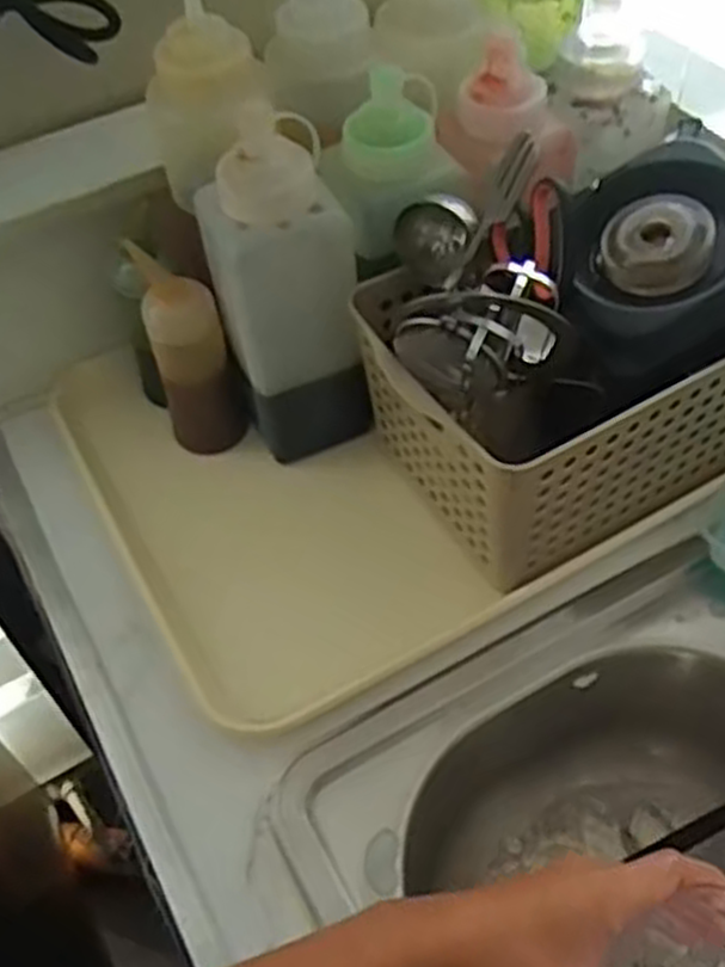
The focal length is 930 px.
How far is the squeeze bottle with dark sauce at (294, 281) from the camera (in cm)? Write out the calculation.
Edges: (243, 104), (333, 446)
True size ~ 22.8 cm
Size in the image = sqrt((333 - 243)**2 + (446 - 104)**2) = 354 px
Depth = focal length * true size / size in the image = 930 * 22.8 / 354 = 59.9 cm
